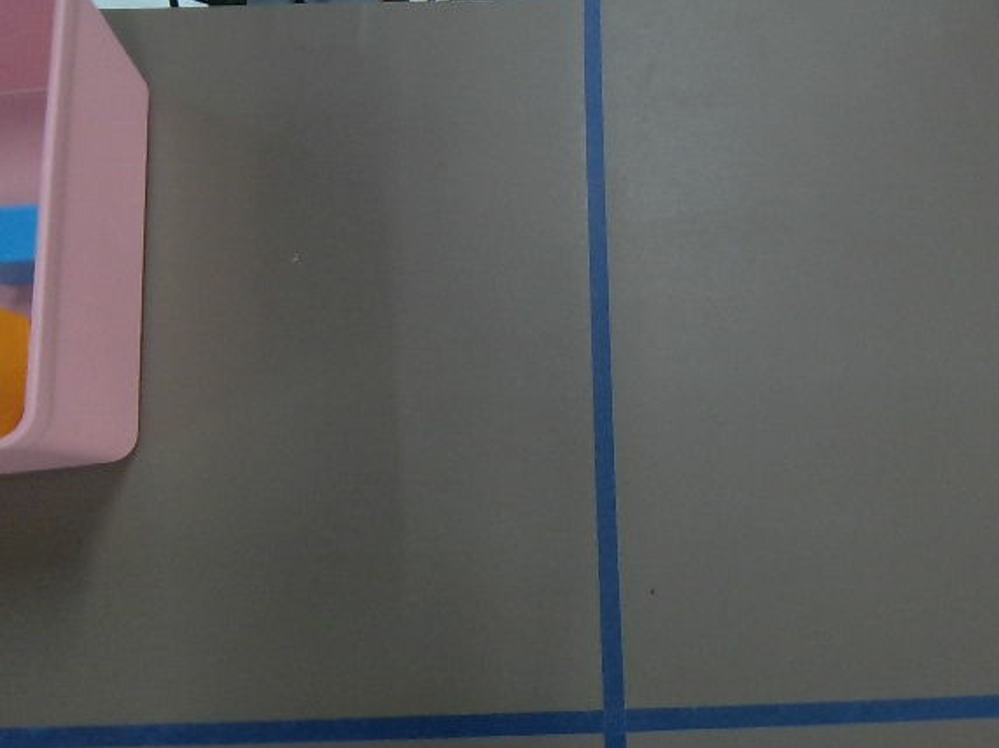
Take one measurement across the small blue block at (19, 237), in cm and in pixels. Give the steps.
Real size ≈ 4.0 cm
Edge pixels: (19, 207), (19, 283)
Size in the image = 283 − 207 = 76 px
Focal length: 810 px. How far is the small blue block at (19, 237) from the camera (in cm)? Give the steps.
Depth = focal length × real size ÷ size in the image = 810 × 4.0 ÷ 76 = 42.6 cm
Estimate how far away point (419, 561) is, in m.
0.395
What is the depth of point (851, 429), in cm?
41.5
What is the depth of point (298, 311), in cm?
43.1
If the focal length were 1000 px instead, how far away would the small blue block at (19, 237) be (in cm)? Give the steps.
Depth = focal length × real size ÷ size in the image = 1000 × 4.0 ÷ 76 = 52.6 cm
